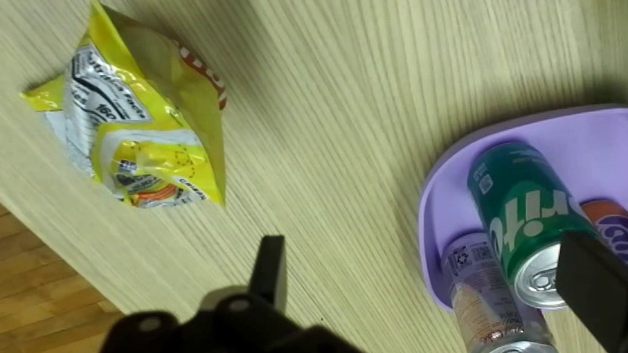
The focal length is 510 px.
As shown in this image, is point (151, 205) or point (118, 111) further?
point (151, 205)

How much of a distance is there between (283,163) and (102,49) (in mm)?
159

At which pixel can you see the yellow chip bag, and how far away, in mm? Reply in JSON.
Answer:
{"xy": [150, 118], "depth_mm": 250}

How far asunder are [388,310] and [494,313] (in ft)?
0.42

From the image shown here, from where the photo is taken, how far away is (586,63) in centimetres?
32.2

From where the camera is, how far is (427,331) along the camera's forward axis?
0.47 metres

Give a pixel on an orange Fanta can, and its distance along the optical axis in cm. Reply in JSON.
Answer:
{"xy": [627, 239], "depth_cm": 34.2}

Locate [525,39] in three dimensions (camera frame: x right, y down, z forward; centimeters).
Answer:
(13.0, -8.4, 31.3)

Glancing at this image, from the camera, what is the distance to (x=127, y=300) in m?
0.44

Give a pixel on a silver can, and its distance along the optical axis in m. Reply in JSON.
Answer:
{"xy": [492, 291], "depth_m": 0.349}

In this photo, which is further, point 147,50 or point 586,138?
point 586,138

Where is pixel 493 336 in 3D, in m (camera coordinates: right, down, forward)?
(0.117, 0.105, 0.325)

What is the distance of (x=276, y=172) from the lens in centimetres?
36.5

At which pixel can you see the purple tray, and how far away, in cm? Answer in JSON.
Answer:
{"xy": [624, 152], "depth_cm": 35.6}

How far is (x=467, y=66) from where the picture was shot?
323 mm

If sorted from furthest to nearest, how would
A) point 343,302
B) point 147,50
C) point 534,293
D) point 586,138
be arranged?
1. point 343,302
2. point 586,138
3. point 534,293
4. point 147,50

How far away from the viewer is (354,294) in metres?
0.44

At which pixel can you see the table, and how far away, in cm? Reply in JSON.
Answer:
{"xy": [323, 91], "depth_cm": 33.1}

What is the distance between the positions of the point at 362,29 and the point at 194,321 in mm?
234

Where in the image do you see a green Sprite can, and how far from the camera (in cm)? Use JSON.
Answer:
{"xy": [516, 208], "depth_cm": 30.2}

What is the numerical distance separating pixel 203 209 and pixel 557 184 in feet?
0.80

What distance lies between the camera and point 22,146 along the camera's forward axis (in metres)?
0.35

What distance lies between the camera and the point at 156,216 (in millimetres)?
387
